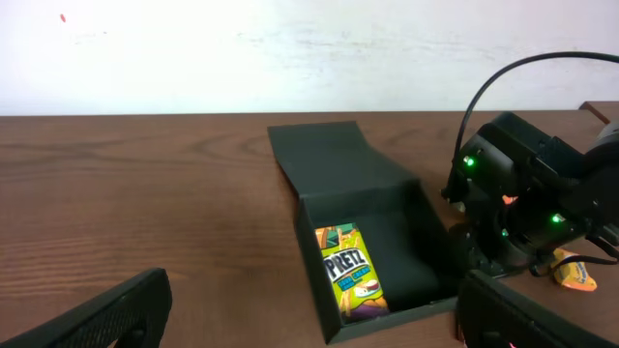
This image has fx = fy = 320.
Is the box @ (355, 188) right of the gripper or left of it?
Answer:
right
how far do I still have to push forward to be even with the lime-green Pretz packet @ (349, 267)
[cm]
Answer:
28.5 cm
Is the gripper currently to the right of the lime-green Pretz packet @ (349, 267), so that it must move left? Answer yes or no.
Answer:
no
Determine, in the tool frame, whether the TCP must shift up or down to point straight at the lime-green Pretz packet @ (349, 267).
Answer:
down
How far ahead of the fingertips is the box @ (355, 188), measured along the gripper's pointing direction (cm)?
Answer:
35.1 cm
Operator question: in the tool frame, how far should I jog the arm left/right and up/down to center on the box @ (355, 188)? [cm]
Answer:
right: 6.6 cm, then down: 15.8 cm
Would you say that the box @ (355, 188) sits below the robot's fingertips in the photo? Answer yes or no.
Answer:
no
